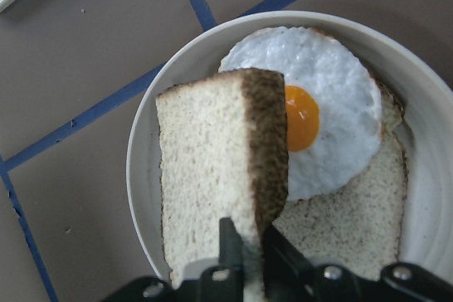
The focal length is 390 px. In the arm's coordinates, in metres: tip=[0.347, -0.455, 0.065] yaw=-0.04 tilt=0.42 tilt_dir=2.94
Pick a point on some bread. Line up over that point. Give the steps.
Bread: at (212, 187)
Where the gripper would land: (285, 203)
Gap right in the picture ≈ -0.012 m
Gap up in the picture ≈ 0.025 m
Picture right, in the arm's axes = (cos(yaw), sin(yaw)) = (cos(-0.04), sin(-0.04)) = (0.999, -0.040)
Picture up, in the arm's axes = (-sin(yaw), cos(yaw)) = (0.040, 0.999)
Move = gap right × picture right + gap up × picture up = -0.012 × (0.999, -0.040) + 0.025 × (0.040, 0.999) = (-0.011, 0.025) m
Goal = tip + move = (0.347, -0.455) + (-0.011, 0.025) = (0.336, -0.430) m
Length of the move = √((-0.011)² + 0.025²) = 0.027 m
Lined up before the move (within 0.02 m)? 0.027 ≥ 0.02, so no
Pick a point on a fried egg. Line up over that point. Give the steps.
Fried egg: at (320, 103)
Where the gripper would land: (285, 203)
Gap right in the picture ≈ 0.023 m
Gap up in the picture ≈ 0.056 m
Picture right, in the arm's axes = (cos(yaw), sin(yaw)) = (cos(-0.04), sin(-0.04)) = (0.999, -0.040)
Picture up, in the arm's axes = (-sin(yaw), cos(yaw)) = (0.040, 0.999)
Move = gap right × picture right + gap up × picture up = 0.023 × (0.999, -0.040) + 0.056 × (0.040, 0.999) = (0.025, 0.055) m
Goal = tip + move = (0.347, -0.455) + (0.025, 0.055) = (0.372, -0.400) m
Length of the move = √(0.025² + 0.055²) = 0.060 m
Lined up before the move (within 0.02 m)? 0.060 ≥ 0.02, so no
